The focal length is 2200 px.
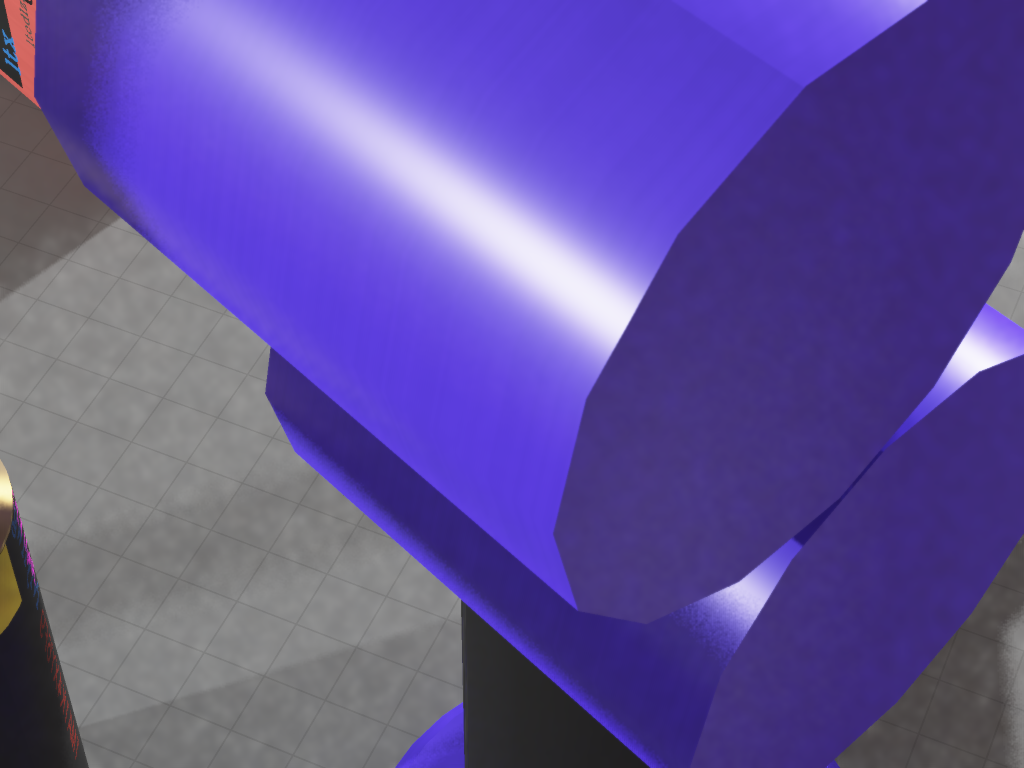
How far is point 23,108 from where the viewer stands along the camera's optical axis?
0.68m

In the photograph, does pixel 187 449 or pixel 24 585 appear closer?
pixel 24 585

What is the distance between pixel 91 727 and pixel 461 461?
31.6 centimetres

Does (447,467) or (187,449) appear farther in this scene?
(187,449)

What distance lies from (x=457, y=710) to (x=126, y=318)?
18.1cm

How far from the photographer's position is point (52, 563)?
56.8 centimetres

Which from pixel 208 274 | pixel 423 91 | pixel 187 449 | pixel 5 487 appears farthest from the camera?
pixel 187 449

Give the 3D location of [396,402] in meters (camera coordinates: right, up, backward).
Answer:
(-0.013, -0.002, -0.248)

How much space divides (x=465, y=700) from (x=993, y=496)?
11.9 cm

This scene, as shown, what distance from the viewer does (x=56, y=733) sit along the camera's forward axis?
461mm

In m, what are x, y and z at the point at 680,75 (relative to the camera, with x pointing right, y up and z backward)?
(0.017, 0.031, -0.224)

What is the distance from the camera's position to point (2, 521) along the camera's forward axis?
0.41 metres

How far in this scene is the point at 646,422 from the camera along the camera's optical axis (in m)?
0.24

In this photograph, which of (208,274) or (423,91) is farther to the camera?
(208,274)

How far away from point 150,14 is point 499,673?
0.16 metres

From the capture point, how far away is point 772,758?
33.8 centimetres

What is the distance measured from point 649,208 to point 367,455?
0.431ft

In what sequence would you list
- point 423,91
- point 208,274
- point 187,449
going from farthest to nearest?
point 187,449
point 208,274
point 423,91

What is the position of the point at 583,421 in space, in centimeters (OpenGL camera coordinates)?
(0.7, -0.4, -22.6)

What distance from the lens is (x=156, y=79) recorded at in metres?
0.26

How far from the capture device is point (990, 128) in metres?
0.26

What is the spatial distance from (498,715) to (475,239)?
0.17 meters

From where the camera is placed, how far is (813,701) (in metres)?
0.34
